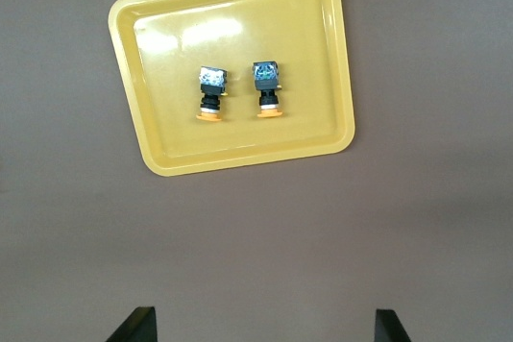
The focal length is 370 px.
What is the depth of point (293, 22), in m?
0.547
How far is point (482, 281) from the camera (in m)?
0.632
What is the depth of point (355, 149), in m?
0.587
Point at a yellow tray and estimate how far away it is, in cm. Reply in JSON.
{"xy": [280, 14], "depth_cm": 54.5}
